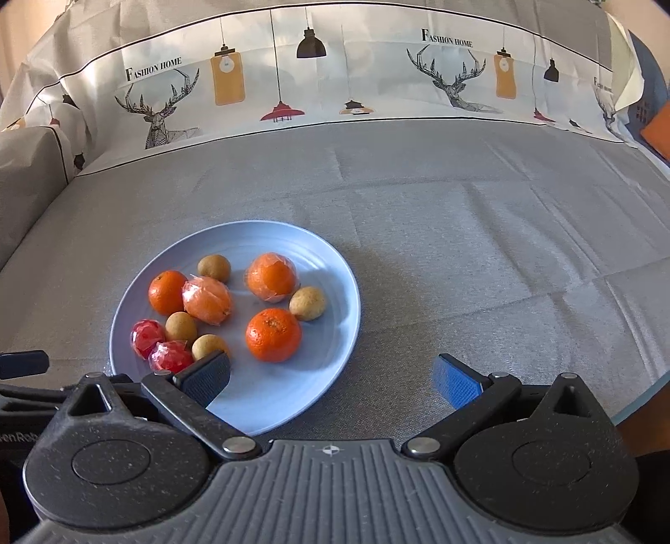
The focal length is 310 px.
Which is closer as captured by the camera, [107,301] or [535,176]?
[107,301]

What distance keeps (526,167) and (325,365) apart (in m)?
0.423

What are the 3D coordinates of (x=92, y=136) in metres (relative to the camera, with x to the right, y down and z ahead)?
(-0.513, -0.310, 0.473)

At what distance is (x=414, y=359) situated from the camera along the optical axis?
212 millimetres

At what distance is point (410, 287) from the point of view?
25.7cm

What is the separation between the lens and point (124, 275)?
0.915 feet

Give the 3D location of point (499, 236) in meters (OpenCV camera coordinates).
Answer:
(0.176, -0.047, 0.294)

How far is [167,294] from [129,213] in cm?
21.7

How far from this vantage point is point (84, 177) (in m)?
0.439

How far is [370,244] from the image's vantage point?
0.962ft

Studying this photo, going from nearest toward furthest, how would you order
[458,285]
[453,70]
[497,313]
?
1. [497,313]
2. [458,285]
3. [453,70]

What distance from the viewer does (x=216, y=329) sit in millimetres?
230

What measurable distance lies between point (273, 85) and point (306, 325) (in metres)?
0.507

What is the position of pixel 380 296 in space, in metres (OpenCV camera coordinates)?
(0.039, 0.013, 0.252)

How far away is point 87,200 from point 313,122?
1.331ft

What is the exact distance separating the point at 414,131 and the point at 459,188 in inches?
6.68

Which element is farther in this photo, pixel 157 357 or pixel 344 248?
pixel 344 248

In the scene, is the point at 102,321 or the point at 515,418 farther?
the point at 102,321

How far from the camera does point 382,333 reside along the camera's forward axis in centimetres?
22.8

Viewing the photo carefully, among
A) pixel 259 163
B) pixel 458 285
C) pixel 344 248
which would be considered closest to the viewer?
pixel 458 285

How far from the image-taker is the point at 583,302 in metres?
0.231

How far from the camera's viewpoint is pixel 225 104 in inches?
20.33

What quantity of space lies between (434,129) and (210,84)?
16.92 inches
